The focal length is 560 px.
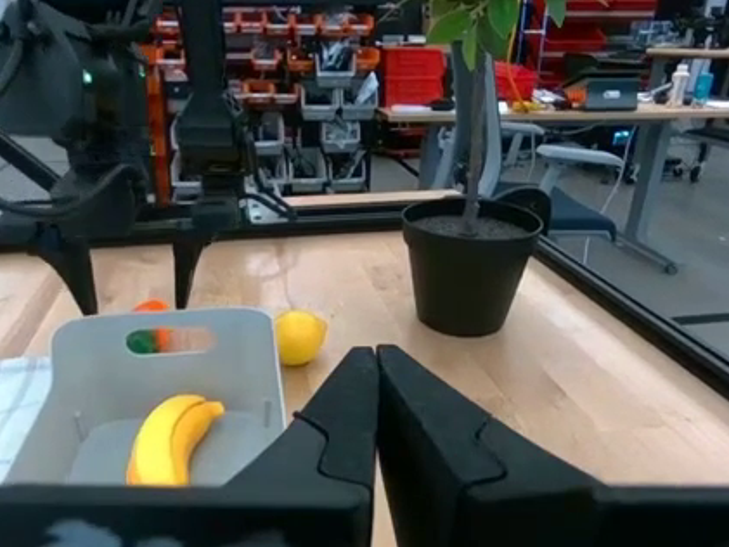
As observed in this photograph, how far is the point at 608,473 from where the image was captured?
13.79 inches

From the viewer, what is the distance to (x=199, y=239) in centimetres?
41.5

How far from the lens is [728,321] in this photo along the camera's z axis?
2.52m

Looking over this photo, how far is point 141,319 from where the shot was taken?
0.35 m

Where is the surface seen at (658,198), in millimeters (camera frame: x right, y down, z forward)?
(2146, -553, 4293)

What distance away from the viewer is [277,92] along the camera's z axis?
2.38 metres

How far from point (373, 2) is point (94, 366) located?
2.29 meters

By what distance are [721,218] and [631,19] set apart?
1544 millimetres

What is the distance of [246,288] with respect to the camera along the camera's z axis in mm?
579

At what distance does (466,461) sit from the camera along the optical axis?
63 mm

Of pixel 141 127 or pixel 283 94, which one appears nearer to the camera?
pixel 141 127

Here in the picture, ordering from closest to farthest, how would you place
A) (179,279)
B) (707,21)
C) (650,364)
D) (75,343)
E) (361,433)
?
(361,433)
(75,343)
(179,279)
(650,364)
(707,21)

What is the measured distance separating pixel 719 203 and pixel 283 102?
345.1cm

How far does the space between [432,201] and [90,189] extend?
1.038ft

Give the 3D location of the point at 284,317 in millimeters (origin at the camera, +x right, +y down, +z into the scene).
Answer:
(-64, 35, 443)

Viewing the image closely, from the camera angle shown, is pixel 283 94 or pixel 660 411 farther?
pixel 283 94

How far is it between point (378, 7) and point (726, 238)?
255.2 cm

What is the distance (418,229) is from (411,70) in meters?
2.26

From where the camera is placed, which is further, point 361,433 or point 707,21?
point 707,21

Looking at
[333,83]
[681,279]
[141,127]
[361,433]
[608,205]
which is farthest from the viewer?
[608,205]

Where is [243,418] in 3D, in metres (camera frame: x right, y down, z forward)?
(-0.083, 0.098, 0.374)

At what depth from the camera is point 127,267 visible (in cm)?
61.6

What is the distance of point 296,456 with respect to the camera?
6.3cm
